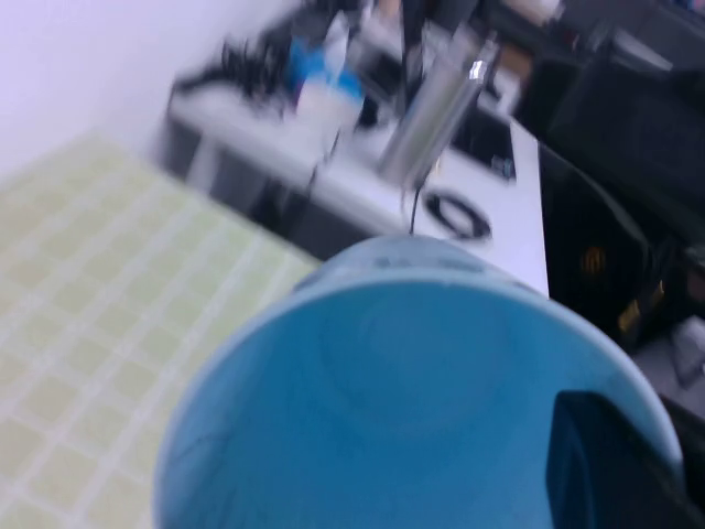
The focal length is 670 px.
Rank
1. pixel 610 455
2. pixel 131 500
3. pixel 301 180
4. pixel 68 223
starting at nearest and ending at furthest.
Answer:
pixel 610 455 < pixel 131 500 < pixel 68 223 < pixel 301 180

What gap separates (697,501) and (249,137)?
2.752ft

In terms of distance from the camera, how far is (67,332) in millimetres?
536

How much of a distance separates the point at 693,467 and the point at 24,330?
0.52 m

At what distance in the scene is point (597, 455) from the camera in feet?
0.30

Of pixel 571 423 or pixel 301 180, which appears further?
pixel 301 180

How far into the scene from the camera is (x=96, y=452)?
46.5cm

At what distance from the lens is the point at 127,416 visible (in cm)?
50.1

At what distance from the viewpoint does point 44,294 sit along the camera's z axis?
0.56m

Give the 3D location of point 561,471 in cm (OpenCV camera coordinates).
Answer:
(3.6, 3.3, 11.2)

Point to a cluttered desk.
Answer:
[364,164]

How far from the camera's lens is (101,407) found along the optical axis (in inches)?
19.54

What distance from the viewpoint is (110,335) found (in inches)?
21.89

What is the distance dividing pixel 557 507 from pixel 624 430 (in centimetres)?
2.4

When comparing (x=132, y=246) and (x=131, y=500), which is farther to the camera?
(x=132, y=246)

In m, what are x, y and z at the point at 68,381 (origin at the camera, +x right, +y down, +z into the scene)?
(-0.205, 0.082, 0.500)

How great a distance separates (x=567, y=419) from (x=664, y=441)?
0.02 m

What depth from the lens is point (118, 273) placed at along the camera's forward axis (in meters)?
0.62
